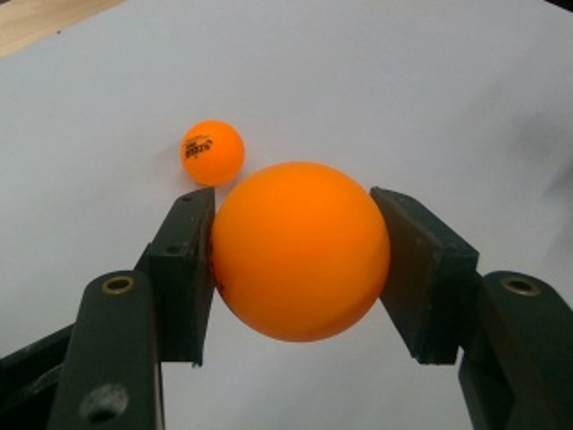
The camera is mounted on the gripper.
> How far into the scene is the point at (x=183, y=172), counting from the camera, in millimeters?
254 millimeters.
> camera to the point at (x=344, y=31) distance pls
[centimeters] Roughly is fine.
36 centimeters.
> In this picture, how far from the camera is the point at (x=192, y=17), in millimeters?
342 millimeters.
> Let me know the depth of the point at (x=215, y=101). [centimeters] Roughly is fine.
29 centimeters.
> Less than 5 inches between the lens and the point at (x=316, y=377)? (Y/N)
N.
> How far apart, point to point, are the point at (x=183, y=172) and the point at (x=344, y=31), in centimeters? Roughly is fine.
21 centimeters.
